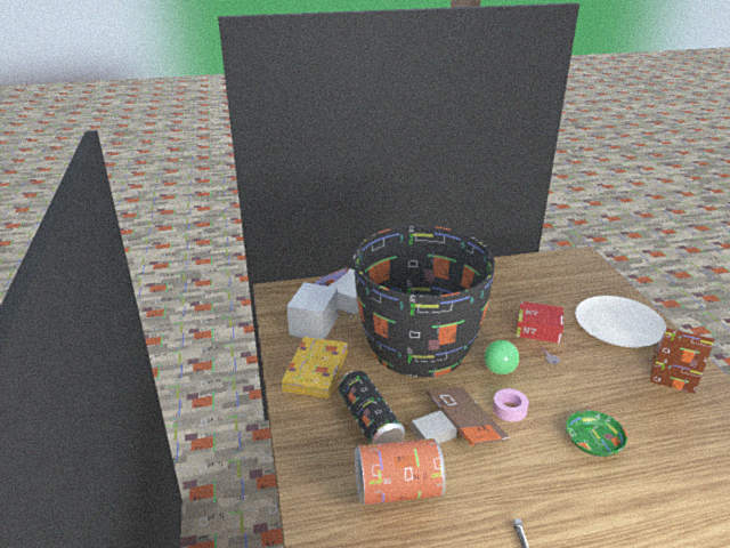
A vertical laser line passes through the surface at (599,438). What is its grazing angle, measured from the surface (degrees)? around 90 deg
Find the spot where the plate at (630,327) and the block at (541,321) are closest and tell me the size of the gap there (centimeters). around 3cm
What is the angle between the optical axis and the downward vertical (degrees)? around 58 deg
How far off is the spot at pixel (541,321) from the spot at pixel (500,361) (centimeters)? around 15cm
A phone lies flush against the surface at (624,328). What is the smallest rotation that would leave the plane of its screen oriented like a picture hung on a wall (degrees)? around 90 deg
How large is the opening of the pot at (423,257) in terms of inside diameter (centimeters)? around 22cm
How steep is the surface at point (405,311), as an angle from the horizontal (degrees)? around 87 deg
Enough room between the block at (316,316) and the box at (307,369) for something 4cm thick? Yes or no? no
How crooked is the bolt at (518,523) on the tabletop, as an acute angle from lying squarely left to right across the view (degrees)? around 85 deg
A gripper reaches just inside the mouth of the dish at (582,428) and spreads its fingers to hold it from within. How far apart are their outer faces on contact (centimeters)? around 8cm
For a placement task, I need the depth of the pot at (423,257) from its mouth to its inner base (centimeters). around 18cm
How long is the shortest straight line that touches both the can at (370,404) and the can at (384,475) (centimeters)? around 2cm
